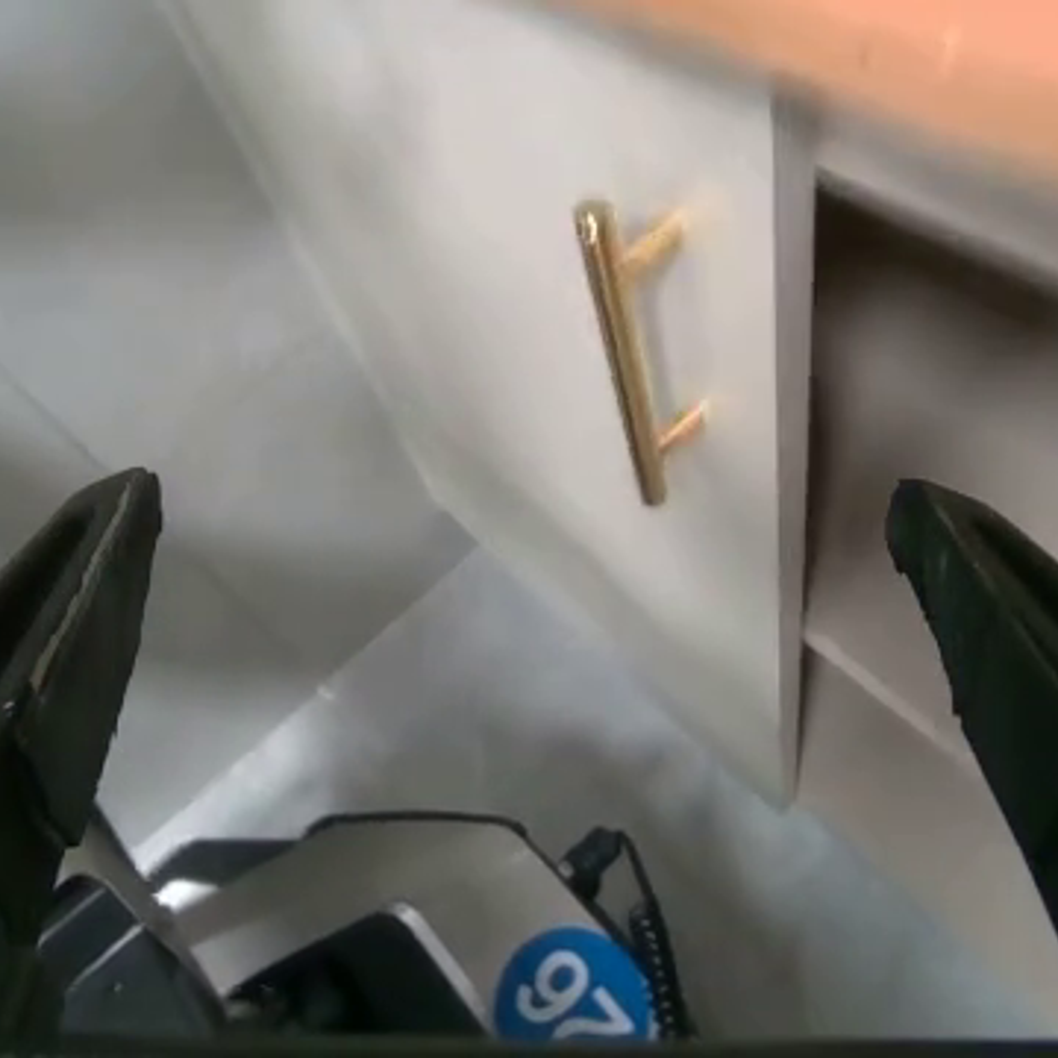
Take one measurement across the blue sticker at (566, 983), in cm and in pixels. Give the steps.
Actual size ≈ 9.4 cm
Opposite edges: (497, 985), (643, 982)
Apparent size = √((643 − 497)² + (985 − 982)²) = 146 px
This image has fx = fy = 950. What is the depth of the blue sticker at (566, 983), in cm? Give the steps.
Distance from the camera = focal length × actual size / apparent size = 950 × 9.4 / 146 = 61.2 cm
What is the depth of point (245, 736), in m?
1.065
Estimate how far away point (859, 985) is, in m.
0.755
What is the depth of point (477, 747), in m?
0.967
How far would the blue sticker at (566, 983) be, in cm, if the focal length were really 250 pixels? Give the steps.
Distance from the camera = focal length × actual size / apparent size = 250 × 9.4 / 146 = 16.1 cm
